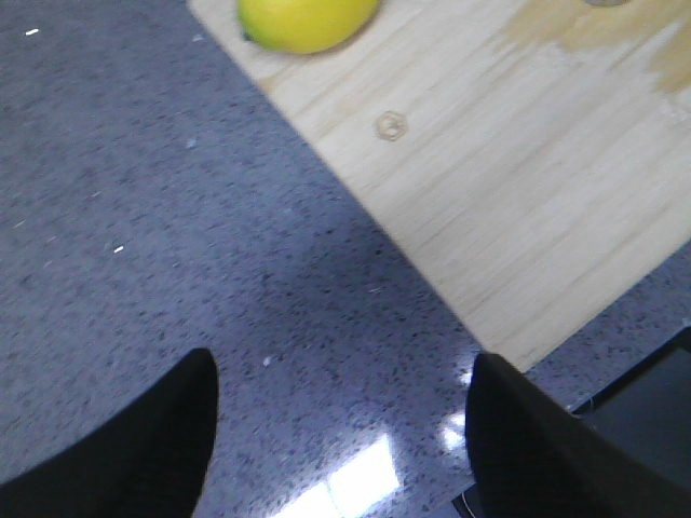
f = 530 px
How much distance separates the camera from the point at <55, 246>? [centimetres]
31.1cm
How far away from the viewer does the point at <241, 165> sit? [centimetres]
30.9cm
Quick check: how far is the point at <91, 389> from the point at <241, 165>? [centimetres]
14.8cm
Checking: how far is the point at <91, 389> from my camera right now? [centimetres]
29.3cm
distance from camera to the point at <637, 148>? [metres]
0.272m
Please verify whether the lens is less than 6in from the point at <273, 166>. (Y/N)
N
